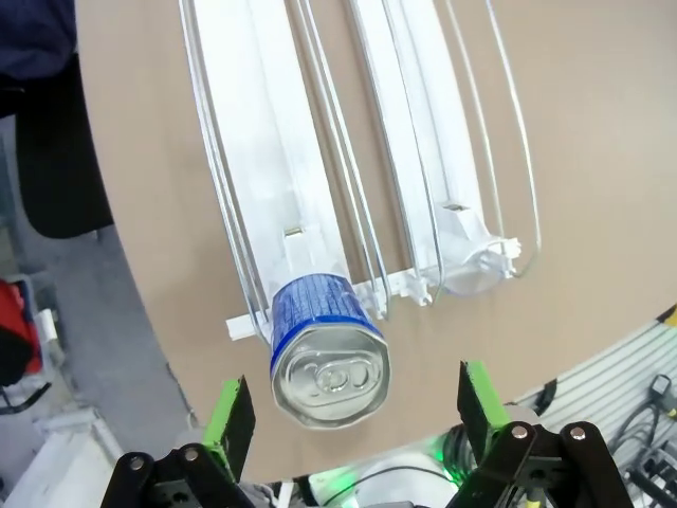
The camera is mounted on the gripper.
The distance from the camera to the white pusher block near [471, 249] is 9 in.
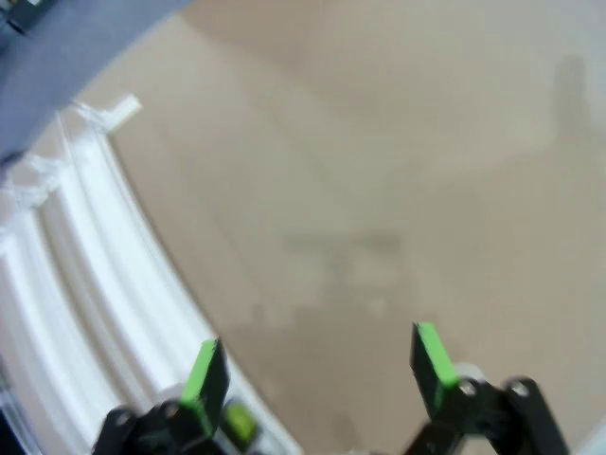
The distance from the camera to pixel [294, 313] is 9 in.
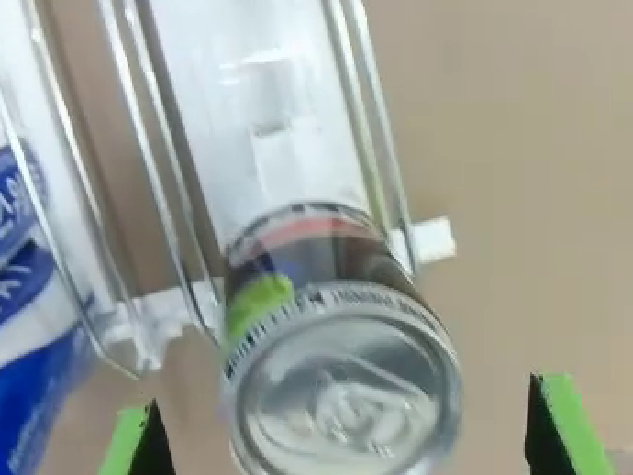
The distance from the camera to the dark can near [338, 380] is 6 in.
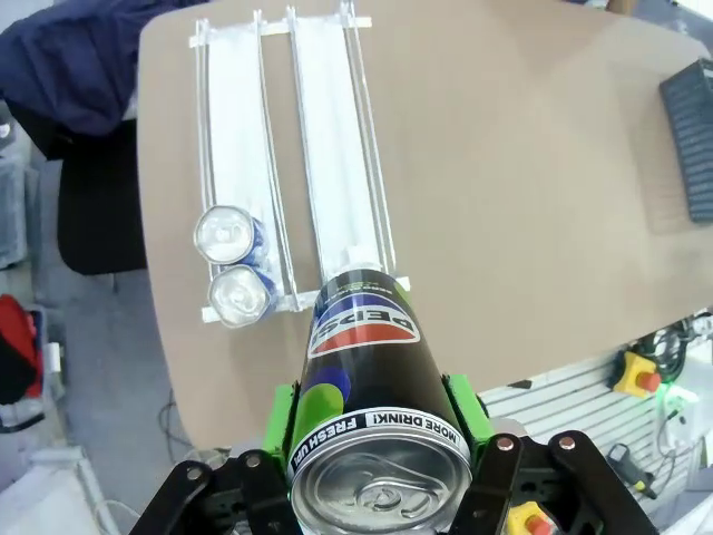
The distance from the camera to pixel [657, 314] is 21 in.
